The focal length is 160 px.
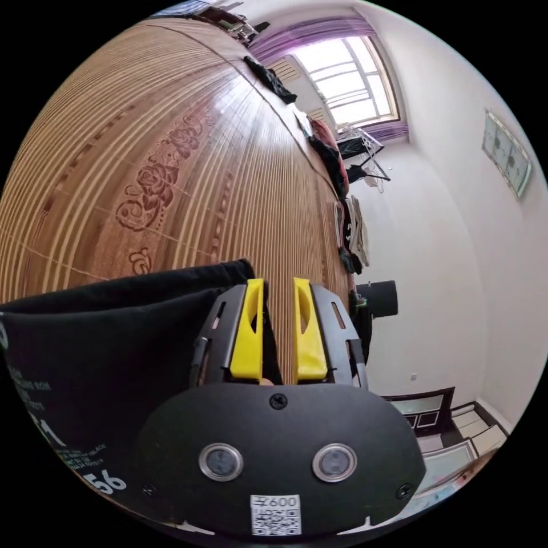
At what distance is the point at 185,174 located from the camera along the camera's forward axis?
0.145m

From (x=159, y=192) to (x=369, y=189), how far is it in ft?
12.193

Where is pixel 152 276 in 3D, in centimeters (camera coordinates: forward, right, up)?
(10.8, -10.2, 0.1)

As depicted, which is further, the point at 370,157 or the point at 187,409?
the point at 370,157

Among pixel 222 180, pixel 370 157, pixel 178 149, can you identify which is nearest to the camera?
pixel 178 149

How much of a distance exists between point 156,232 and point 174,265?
0.036 m

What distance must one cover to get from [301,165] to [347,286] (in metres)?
0.613

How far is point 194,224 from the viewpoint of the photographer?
15.5 cm

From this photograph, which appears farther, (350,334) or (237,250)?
(237,250)

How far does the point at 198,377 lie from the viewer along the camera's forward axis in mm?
58

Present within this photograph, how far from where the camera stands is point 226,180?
20.1 centimetres

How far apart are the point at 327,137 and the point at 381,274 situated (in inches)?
91.09

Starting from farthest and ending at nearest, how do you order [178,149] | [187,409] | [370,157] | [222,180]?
[370,157]
[222,180]
[178,149]
[187,409]

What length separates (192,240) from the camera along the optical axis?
0.152 m

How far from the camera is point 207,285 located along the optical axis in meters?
0.153

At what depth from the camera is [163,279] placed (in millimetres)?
116

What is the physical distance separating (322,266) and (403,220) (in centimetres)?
296.5

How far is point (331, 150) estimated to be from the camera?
77.5 centimetres

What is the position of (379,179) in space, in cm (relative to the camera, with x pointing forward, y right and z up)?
(210.9, 174.8, 167.8)

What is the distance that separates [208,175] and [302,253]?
27.4cm

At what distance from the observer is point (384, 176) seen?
2011 mm

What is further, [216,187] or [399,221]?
[399,221]

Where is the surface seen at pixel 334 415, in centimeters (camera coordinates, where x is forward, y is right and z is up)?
(4.0, 2.0, -4.6)
